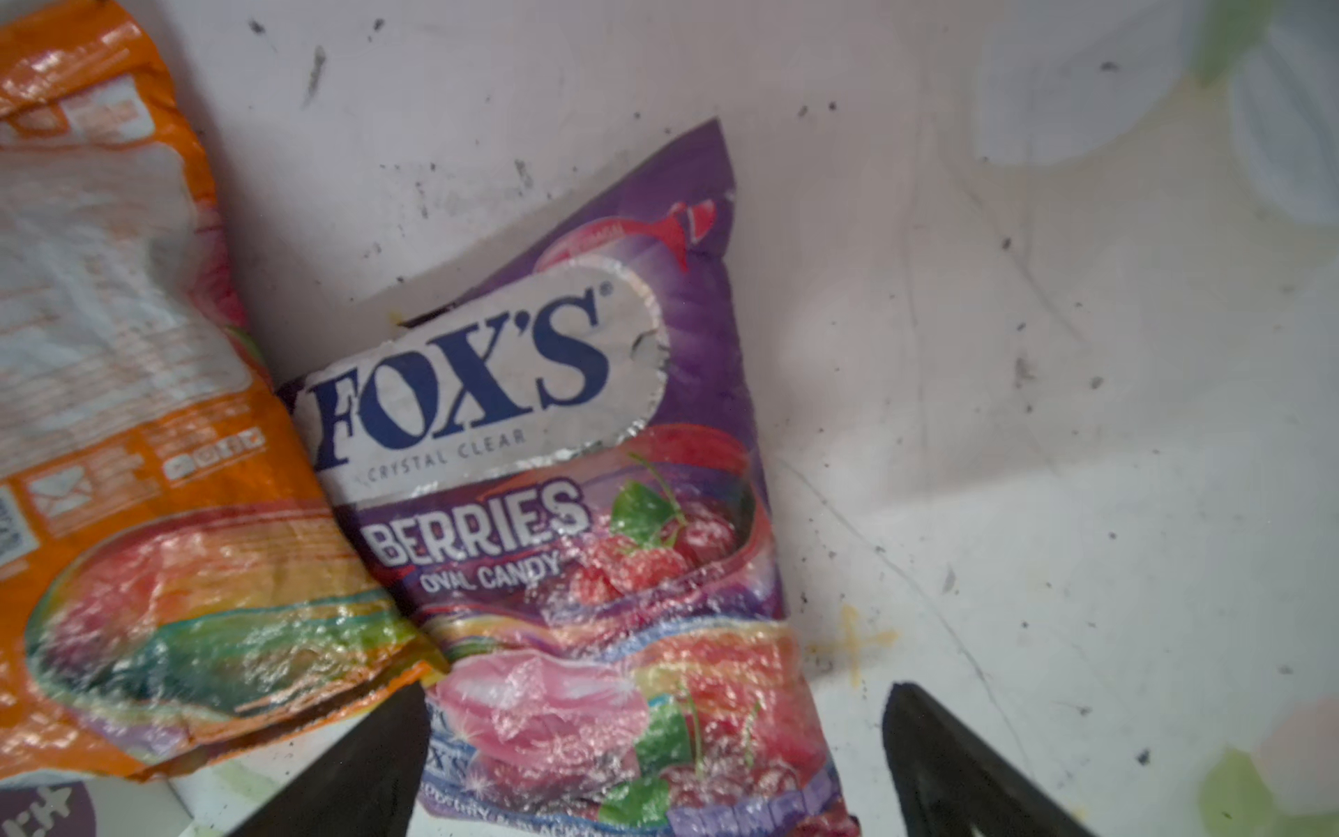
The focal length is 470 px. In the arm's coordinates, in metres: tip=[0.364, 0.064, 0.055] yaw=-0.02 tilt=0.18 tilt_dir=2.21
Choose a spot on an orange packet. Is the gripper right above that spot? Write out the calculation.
Orange packet: at (202, 626)
Going straight down, the gripper lands at: (656, 671)
Error right in the picture ≈ -0.089 m
Error up in the picture ≈ 0.016 m
Picture right, in the arm's axes = (cos(yaw), sin(yaw)) = (cos(-0.02), sin(-0.02)) = (1.000, -0.020)
Picture up, in the arm's axes = (-sin(yaw), cos(yaw)) = (0.020, 1.000)
Move = error right · picture right + error up · picture up = -0.089 · (1.000, -0.020) + 0.016 · (0.020, 1.000) = (-0.089, 0.018) m
Goal = tip + move = (0.364, 0.064) + (-0.089, 0.018) = (0.275, 0.082) m
Length of the move = √((-0.089)² + 0.018²) = 0.091 m
Lined up (within 0.02 m)? 0.091 ≥ 0.02, so no
